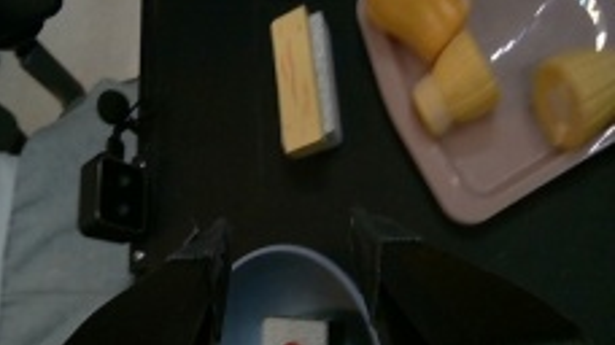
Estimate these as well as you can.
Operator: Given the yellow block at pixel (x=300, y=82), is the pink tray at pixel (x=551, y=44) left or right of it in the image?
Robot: right
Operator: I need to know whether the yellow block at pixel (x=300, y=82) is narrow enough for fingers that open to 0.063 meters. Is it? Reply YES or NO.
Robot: YES
